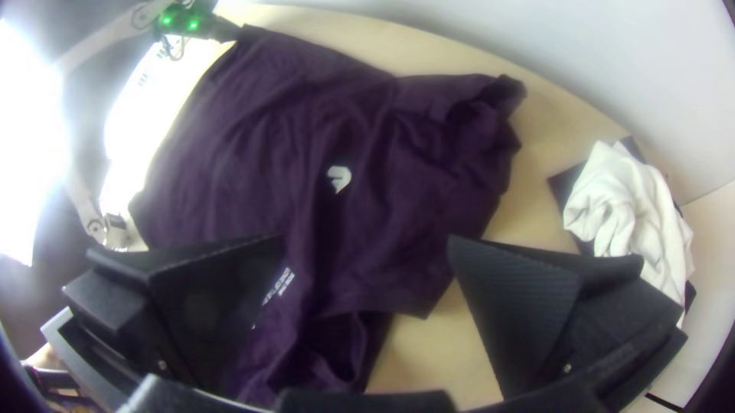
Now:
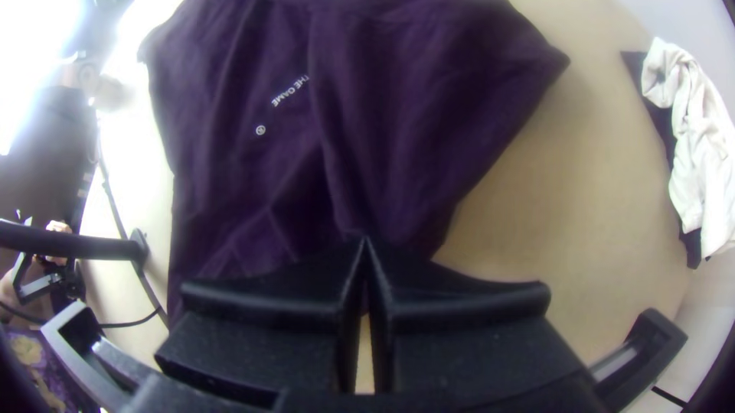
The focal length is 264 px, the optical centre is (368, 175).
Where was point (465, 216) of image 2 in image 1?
[379, 362]
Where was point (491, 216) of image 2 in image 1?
[396, 361]
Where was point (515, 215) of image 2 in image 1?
[414, 360]
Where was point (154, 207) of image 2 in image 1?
hidden
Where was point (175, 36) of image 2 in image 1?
[159, 194]
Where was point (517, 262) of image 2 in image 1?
[419, 385]
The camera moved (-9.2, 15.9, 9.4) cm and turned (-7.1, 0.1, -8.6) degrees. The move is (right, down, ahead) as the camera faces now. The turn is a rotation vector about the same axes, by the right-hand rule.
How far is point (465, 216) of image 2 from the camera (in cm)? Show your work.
In image 1: (379, 362)
Lens distortion: too large to triangulate
Depth by eye ≈ 18.7 cm
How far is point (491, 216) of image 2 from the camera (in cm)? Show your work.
In image 1: (396, 361)
Lens distortion: too large to triangulate
Depth by eye ≈ 18.4 cm
